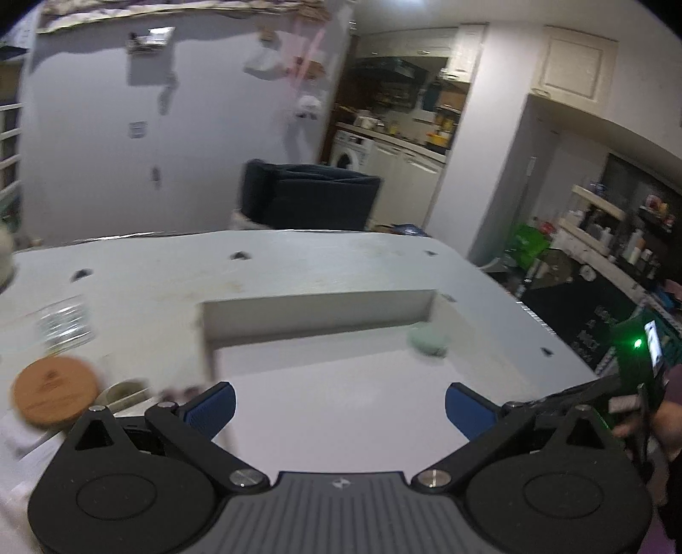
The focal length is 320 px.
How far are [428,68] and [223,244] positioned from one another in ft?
9.101

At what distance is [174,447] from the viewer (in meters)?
0.070

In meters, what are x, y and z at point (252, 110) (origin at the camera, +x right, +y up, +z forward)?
(-0.293, 0.673, 0.884)

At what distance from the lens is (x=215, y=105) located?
0.817 m

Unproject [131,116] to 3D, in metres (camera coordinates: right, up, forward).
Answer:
(-0.658, 0.615, 0.702)

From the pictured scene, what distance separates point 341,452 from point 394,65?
296.1 centimetres

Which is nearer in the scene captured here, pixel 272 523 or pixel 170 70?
pixel 272 523

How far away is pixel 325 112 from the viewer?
995 millimetres

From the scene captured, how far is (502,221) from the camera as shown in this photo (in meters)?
1.717

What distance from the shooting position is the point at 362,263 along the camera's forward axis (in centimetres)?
55.3

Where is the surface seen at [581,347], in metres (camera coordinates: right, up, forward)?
(1.195, -0.179, 1.238)

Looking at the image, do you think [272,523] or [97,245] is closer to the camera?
[272,523]

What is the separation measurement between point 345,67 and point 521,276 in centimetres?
263.7

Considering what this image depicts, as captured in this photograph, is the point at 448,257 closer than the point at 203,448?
No

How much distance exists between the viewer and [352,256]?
1.841ft

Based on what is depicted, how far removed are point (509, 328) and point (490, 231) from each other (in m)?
1.460

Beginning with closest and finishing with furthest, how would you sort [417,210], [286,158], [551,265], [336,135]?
[286,158] → [551,265] → [417,210] → [336,135]

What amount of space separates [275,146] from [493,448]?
1154 mm

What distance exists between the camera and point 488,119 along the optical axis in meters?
1.447

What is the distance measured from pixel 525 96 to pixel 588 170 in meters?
0.621

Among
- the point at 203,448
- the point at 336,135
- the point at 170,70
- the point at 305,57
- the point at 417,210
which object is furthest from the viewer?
the point at 336,135

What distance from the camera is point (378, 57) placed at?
7.312ft

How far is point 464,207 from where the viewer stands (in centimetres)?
174.2
